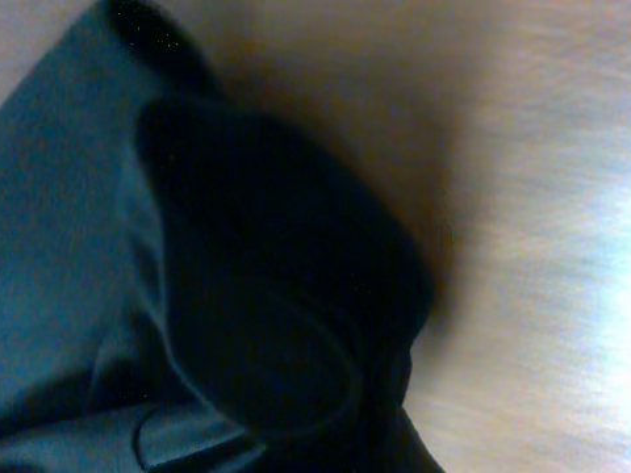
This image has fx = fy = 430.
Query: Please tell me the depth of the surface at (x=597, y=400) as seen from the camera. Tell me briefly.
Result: About 78 millimetres.
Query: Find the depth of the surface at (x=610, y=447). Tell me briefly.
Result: About 81 millimetres from the camera.
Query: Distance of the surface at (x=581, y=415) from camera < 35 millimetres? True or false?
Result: false
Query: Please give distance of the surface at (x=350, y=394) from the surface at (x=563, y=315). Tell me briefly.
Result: Looks like 42 millimetres.
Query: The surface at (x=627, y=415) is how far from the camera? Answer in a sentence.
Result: The depth is 77 millimetres.
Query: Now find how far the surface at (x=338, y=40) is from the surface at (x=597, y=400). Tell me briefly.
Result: Around 83 millimetres, point to point.
